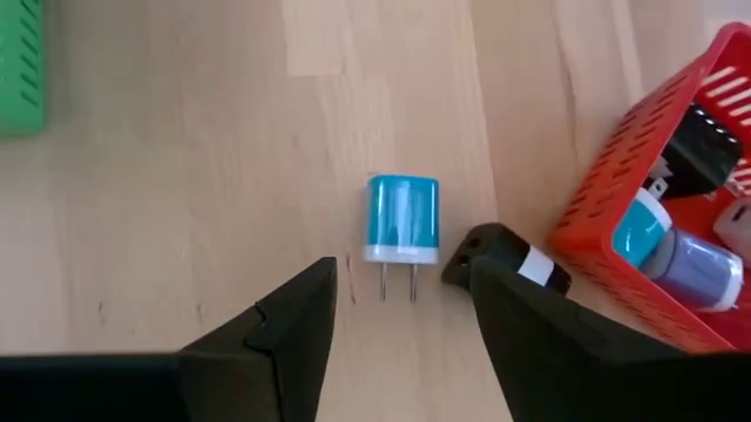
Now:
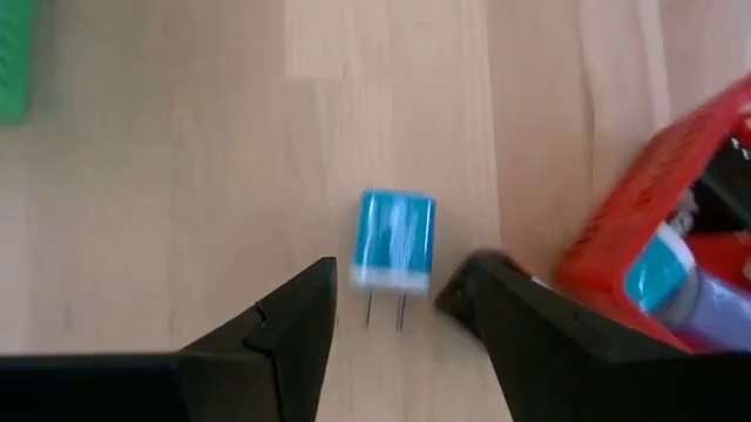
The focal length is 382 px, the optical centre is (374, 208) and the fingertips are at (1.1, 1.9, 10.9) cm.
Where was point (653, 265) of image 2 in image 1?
[635, 227]
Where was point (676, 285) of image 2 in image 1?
[656, 243]
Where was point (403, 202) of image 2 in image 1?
[408, 185]
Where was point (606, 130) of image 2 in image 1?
[585, 110]
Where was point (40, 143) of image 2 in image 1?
[60, 151]
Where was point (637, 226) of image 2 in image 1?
[619, 193]
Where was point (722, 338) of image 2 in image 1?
[699, 287]
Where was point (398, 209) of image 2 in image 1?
[405, 192]
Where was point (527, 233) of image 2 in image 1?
[521, 206]
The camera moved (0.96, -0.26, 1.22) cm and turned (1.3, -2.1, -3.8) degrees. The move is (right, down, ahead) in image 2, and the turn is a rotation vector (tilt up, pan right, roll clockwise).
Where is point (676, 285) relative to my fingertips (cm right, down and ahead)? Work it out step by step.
Match in image 1: (656, 243)
Lens distortion: small
Corrected for the turn = (656, 243) rotated by (-1.3, 2.1, 3.8) degrees = (676, 273)
Parallax in y = 273 - 285 = -12 px
Pixels from centre = 273 - 208 = 65 px
Depth = (focal length * move down - pixels from centre * move ahead) / parallax = (382 * (-0.26) - 65 * 1.22) / (-12) = (-99.32 - 79.3) / (-12) = -178.62 / (-12) = 14.9 cm
Right of the camera ≈ 12.0 cm
Down from the camera ≈ 3.1 cm
From the fingertips = (right, down, depth) - fingertips = (12.0, 3.1, 14.9) - (1.1, 1.9, 10.9) = (10.9, 1.2, 4.0) cm
Between the fingers? no
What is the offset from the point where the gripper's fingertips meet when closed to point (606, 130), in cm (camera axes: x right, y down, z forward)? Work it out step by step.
Match in image 1: (585, 110)
Lens distortion: small
Corrected for the turn = (585, 110) rotated by (-1.3, 2.1, 3.8) degrees = (608, 132)
Parallax in x = 608 - 606 = 2 px, too small to triangulate
Depth ≈ 18.2 cm
Right of the camera = (x - centre x) * depth / focal length = (606 - 374) * 18.2 / 382 = 11.1 cm
Down from the camera = (y - centre y) * depth / focal length = (130 - 208) * 18.2 / 382 = -3.7 cm
From the fingertips = (right, down, depth) - fingertips = (11.1, -3.7, 18.2) - (1.1, 1.9, 10.9) = (10.0, -5.6, 7.3) cm
Between the fingers? no
